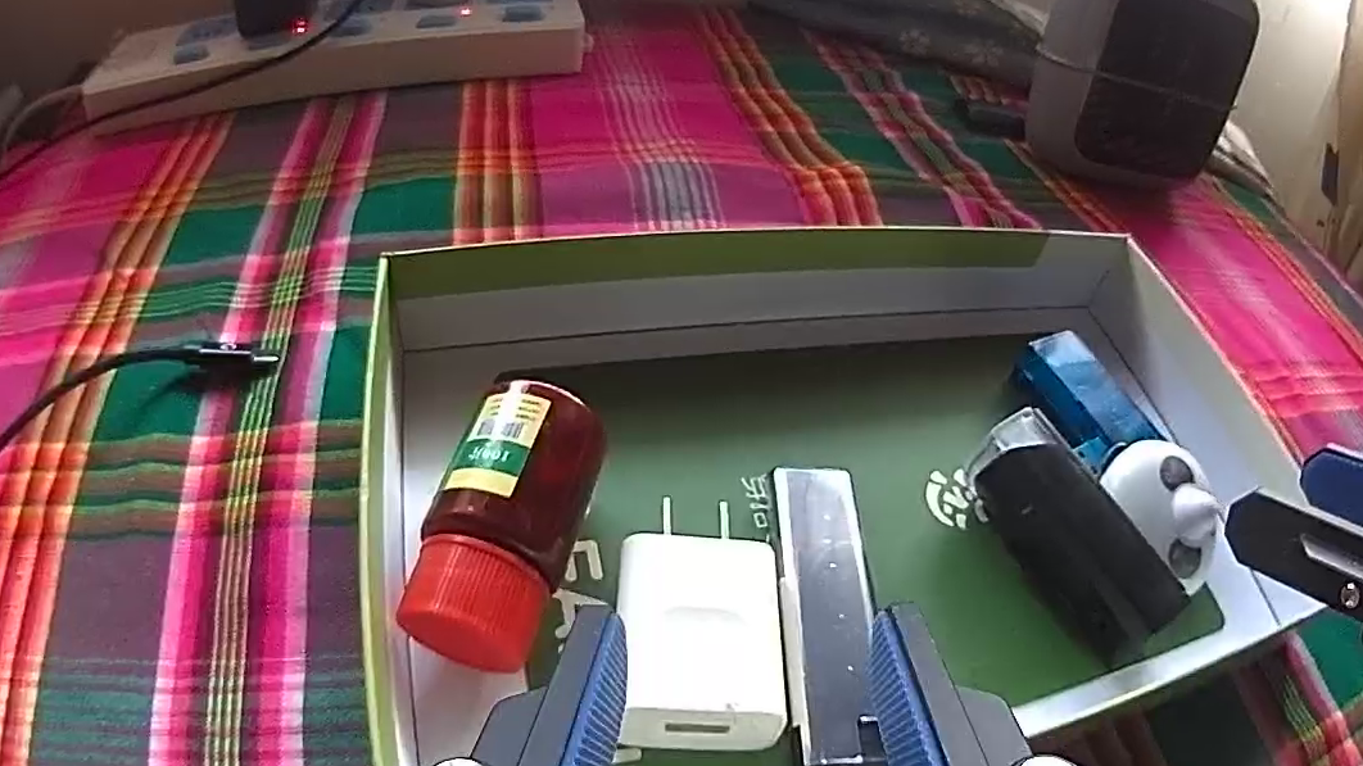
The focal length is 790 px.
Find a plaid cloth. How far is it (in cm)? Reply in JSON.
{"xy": [104, 579], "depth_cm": 14.5}
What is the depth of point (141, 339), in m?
0.194
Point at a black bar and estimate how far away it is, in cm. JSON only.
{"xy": [825, 617], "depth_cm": 16.6}
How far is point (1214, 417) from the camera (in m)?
0.221
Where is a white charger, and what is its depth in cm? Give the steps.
Pixel: (701, 643)
Opposite edges: (697, 537), (703, 751)
Apparent size = √((703 − 697)² + (751 − 537)²) = 214 px
True size ≈ 4.3 cm
Distance = focal length × true size ÷ apparent size = 790 × 4.3 ÷ 214 = 15.9 cm
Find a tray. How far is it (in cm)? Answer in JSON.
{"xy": [376, 527], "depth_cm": 14.2}
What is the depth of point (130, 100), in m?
0.263
